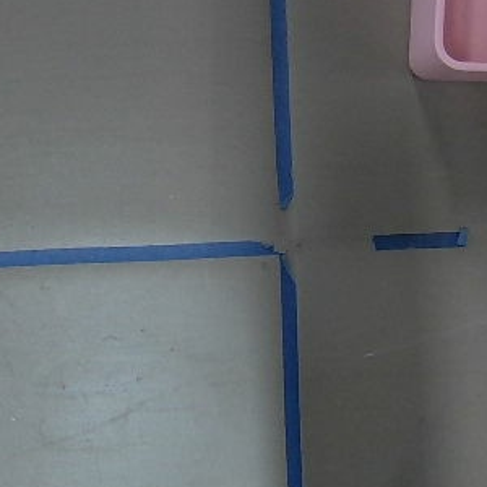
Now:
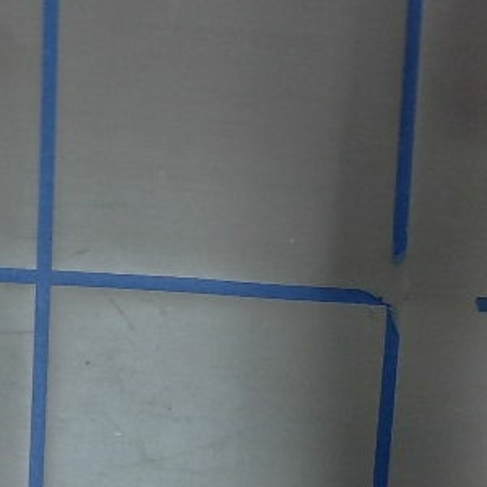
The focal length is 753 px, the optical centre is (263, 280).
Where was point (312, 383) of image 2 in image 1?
[211, 345]
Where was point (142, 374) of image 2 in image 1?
[30, 354]
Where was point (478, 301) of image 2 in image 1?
[374, 239]
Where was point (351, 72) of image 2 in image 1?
[211, 9]
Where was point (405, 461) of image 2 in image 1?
[317, 415]
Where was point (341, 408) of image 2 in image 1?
[244, 367]
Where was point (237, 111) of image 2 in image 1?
[95, 64]
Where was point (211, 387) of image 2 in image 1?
[106, 359]
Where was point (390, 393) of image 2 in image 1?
[293, 346]
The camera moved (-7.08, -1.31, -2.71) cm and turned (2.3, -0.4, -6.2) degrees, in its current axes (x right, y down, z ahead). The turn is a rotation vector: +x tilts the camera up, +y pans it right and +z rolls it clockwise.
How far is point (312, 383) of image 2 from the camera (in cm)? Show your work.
Same point in image 1: (211, 345)
Lens distortion: small
Without the rotation = (211, 345) rotated by (-2.3, 0.4, 6.2) degrees = (208, 370)
Shift in x = 208 - 312 = -104 px
Pixels from centre = 208 - 263 = -55 px
Depth = (focal length × move right - pixels from centre × move ahead) / shift = (753 × (-7.08) - (-55) × (-2.71)) / (-104) = (-5331.24 - 149.05) / (-104) = -5480.29 / (-104) = 52.7 cm
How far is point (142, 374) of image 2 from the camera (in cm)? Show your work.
Same point in image 1: (30, 354)
Lens distortion: small
Without the rotation = (30, 354) rotated by (-2.3, 0.4, 6.2) degrees = (27, 359)
Shift in x = 27 - 142 = -115 px
Pixels from centre = 27 - 263 = -236 px
Depth = (focal length × move right - pixels from centre × move ahead) / shift = (753 × (-7.08) - (-236) × (-2.71)) / (-115) = (-5331.24 - 639.56) / (-115) = -5970.8 / (-115) = 51.9 cm
